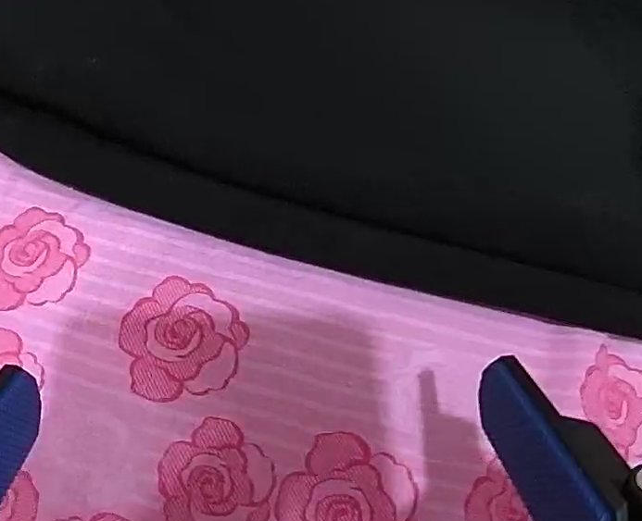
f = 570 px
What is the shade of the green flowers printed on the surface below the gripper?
The flowers are pink, not green.
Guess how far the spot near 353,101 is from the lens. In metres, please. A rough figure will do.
About 0.19 metres.
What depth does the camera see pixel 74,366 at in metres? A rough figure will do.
About 0.15 metres.
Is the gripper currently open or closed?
The gripper is open.
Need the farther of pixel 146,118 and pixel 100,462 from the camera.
Pixel 146,118.
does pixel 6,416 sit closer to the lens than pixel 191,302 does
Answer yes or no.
Yes.
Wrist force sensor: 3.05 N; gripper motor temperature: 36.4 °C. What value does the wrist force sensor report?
It reports 3.05 N.
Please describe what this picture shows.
The picture shows two blue-and-black gripper fingers over a pink surface patterned with roses, with a large, smooth black object filling the upper part of the view.
